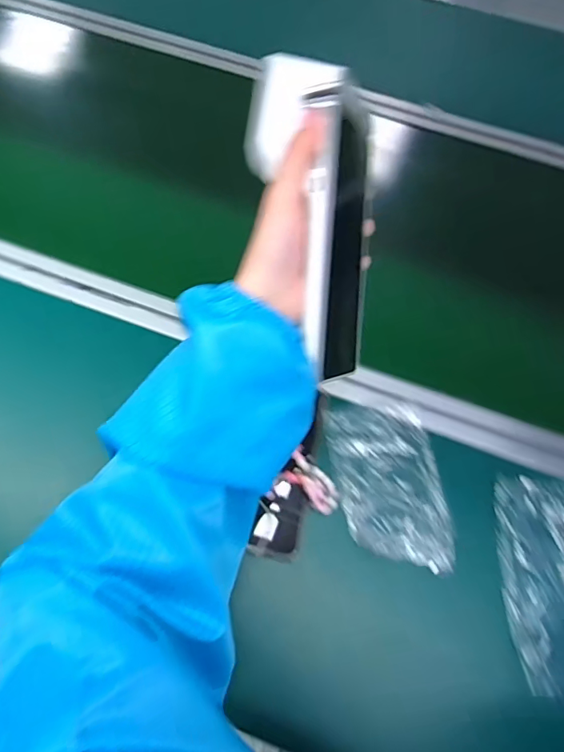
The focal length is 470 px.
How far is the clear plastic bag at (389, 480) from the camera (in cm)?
44.3
